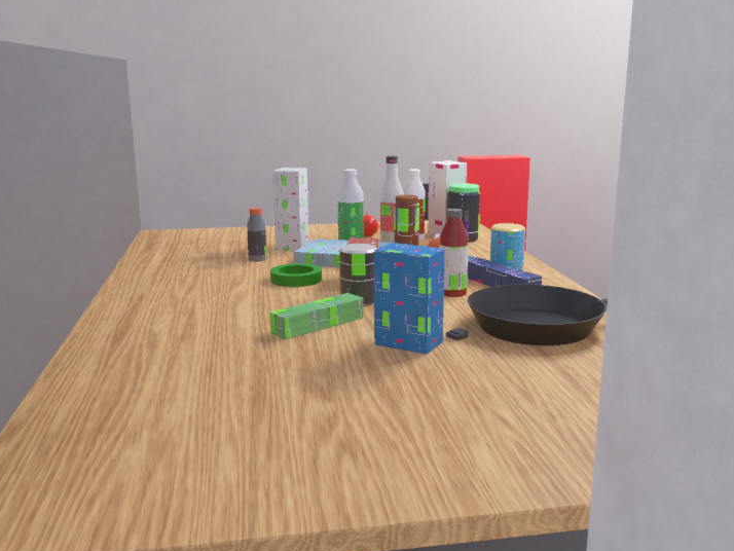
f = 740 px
Judging by eye, the spot at pixel (551,277) is 5.3 feet from the camera.
The scene depth at the box at (316,316) is 4.2 feet.
Measured point to point, the bottle at (256,235) and the box at (316,316) are 1.8 feet apart.
Ranking the spot at pixel (449,291) and the spot at pixel (320,248) by depth, the farther comes out as the spot at pixel (320,248).
From the lens, the bottle at (256,235) is about 5.8 feet away.
The distance from the camera to the spot at pixel (8,102) is 3.3 feet.
The camera sees the jar at (469,205) at a depth of 6.4 feet.
